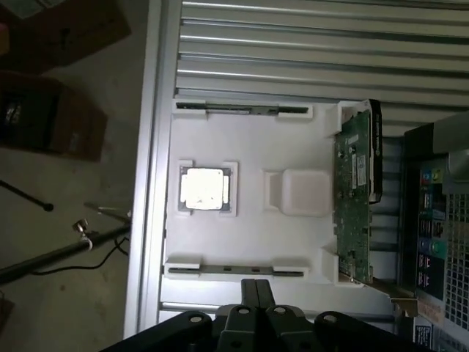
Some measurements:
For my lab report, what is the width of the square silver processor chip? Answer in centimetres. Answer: I'd put it at 5.1 centimeters.
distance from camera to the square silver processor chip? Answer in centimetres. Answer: It's roughly 29.8 centimeters from the lens.
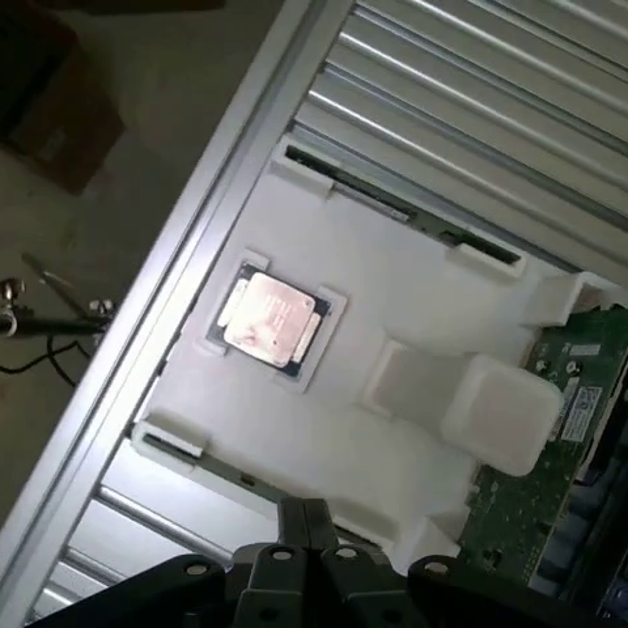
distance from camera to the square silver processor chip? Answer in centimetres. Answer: It's roughly 27.5 centimeters from the lens.
